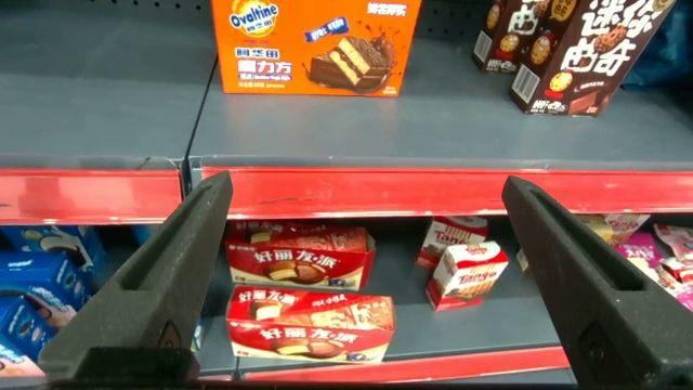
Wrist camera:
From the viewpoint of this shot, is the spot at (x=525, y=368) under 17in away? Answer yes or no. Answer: no
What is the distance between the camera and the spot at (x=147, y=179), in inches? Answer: ~9.5in
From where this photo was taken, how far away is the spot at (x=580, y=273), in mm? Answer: ~83mm
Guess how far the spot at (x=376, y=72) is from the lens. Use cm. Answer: ~31.7cm
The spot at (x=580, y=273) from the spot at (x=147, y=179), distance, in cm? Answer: ~24.8cm
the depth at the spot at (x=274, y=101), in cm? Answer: ~31.1cm
